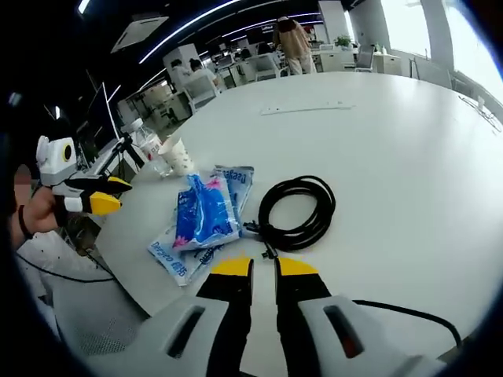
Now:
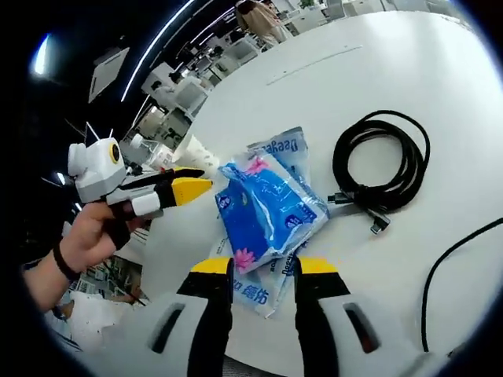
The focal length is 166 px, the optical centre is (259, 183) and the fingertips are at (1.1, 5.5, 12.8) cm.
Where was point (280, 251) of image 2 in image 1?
[199, 243]
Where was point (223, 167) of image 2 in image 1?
[190, 176]
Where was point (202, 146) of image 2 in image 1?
[184, 150]
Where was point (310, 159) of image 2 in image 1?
[249, 193]
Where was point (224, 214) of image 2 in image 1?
[180, 208]
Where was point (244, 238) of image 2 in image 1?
[186, 229]
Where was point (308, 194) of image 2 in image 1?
[234, 216]
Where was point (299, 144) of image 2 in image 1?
[247, 180]
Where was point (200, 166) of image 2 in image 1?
[178, 166]
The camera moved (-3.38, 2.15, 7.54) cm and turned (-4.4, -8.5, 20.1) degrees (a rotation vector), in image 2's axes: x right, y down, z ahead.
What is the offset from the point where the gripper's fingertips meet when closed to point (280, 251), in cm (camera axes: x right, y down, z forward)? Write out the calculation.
In image 1: (199, 243)
Lens distortion: too large to triangulate
Estimated depth ≈ 11.8 cm
Right of the camera ≈ 1.6 cm
Down from the camera ≈ 5.2 cm
Offset = (right, down, depth) − fingertips = (1.6, 5.2, 11.8) − (1.1, 5.5, 12.8) = (0.5, -0.3, -1.0) cm
If I closed now, would that point be between the fingertips? yes
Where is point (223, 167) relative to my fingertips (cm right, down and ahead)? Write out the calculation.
In image 1: (190, 176)
Lens distortion: too large to triangulate
Estimated depth ≈ 20.1 cm
Right of the camera = (x − centre x) × depth / focal length = (223 − 259) × 20.1 / 166 = -4.4 cm
Down from the camera = (y − centre y) × depth / focal length = (167 − 183) × 20.1 / 166 = -1.9 cm
Offset = (right, down, depth) − fingertips = (-4.4, -1.9, 20.1) − (1.1, 5.5, 12.8) = (-5.5, -7.4, 7.3) cm
If I closed now, would that point be between the fingertips? no
